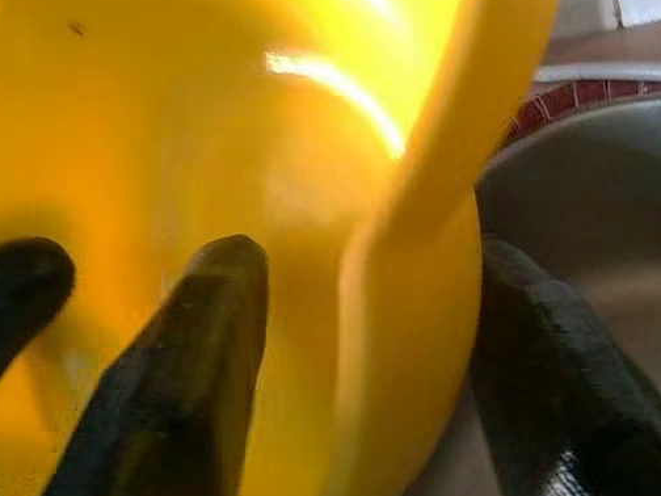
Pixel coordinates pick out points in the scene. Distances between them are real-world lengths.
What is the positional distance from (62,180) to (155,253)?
1.21 inches

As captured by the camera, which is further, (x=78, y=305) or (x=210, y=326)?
(x=78, y=305)

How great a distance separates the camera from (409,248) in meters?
0.06

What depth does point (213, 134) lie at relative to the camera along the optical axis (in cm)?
13.3

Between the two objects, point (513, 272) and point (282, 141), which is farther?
point (282, 141)

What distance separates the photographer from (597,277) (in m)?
0.36

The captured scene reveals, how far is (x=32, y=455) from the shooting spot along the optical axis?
122 millimetres

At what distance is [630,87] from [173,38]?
0.912 ft

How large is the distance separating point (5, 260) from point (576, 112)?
1.018 feet

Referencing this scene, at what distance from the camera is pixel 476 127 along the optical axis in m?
0.06

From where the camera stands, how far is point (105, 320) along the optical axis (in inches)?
5.48

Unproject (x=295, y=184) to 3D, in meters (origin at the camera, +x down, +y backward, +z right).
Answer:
(-0.015, -0.118, -0.008)

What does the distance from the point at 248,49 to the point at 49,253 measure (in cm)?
6.6

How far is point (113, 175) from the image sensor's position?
0.13m

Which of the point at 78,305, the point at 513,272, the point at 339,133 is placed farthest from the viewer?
the point at 78,305

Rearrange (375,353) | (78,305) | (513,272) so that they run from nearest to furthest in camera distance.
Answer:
1. (375,353)
2. (513,272)
3. (78,305)

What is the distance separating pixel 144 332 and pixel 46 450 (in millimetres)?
81

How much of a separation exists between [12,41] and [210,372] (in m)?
0.09

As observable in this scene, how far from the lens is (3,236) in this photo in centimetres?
12.0

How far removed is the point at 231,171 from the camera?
13.4 centimetres

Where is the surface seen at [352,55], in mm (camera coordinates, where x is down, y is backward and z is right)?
(-39, -104, 4)

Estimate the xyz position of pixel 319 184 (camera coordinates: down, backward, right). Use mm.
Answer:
(-14, -114, -3)

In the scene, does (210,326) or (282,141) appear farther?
(282,141)
